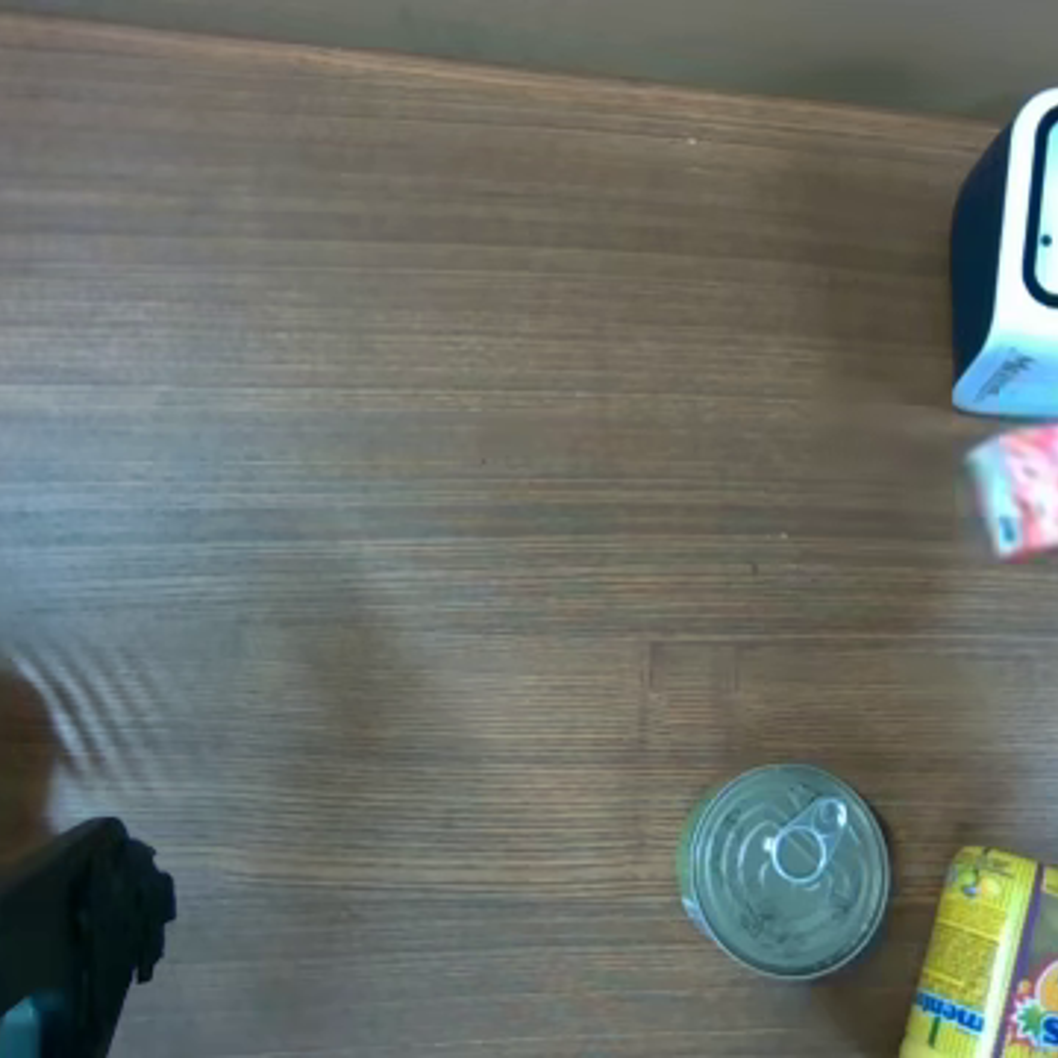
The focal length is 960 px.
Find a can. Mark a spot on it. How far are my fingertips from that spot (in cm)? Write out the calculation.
Where the fingertips would meet: at (614, 869), depth ~ 9.5 cm
Can: at (783, 862), depth ~ 35.0 cm
Ahead = object depth - fingertip depth = 35.0 - 9.5 = 25.5 cm
Right of the fingertips ~ 5.9 cm
Down from the fingertips ~ 8.8 cm
Distance = sqrt(ahead**2 + right**2 + down**2) = sqrt(25.5**2 + 5.9**2 + 8.8**2) = 27.6 cm
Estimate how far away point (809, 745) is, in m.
0.395
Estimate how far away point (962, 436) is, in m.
0.444
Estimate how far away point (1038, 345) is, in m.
0.397
